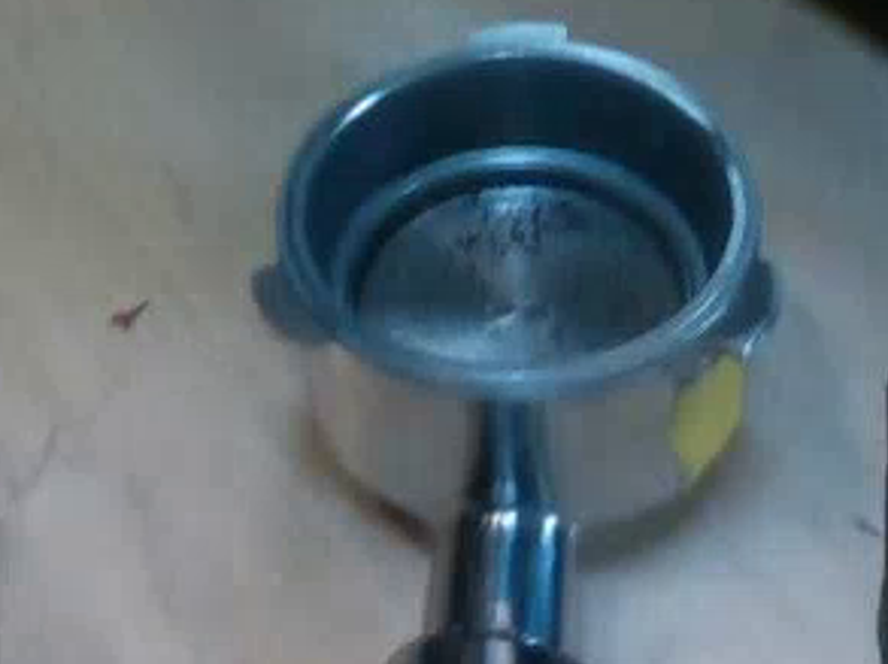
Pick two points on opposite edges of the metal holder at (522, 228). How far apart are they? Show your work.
True size ~ 5.0 cm
Opposite edges: (344, 461), (738, 393)
Size in the image = sqrt((738 - 344)**2 + (461 - 393)**2) = 400 px
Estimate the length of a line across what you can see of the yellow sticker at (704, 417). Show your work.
True size ~ 1.2 cm
Opposite edges: (673, 449), (744, 378)
Size in the image = sqrt((744 - 673)**2 + (449 - 378)**2) = 100 px
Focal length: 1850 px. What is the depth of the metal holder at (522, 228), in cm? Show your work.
Distance from the camera = focal length * true size / size in the image = 1850 * 5.0 / 400 = 23.1 cm
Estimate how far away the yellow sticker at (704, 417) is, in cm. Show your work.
Distance from the camera = focal length * true size / size in the image = 1850 * 1.2 / 100 = 22.2 cm
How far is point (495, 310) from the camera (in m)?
0.245
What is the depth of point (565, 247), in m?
0.250
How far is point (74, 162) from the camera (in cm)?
28.2
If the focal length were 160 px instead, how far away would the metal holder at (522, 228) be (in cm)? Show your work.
Distance from the camera = focal length * true size / size in the image = 160 * 5.0 / 400 = 2.0 cm
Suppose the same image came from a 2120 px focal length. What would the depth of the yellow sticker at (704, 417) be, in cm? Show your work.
Distance from the camera = focal length * true size / size in the image = 2120 * 1.2 / 100 = 25.4 cm
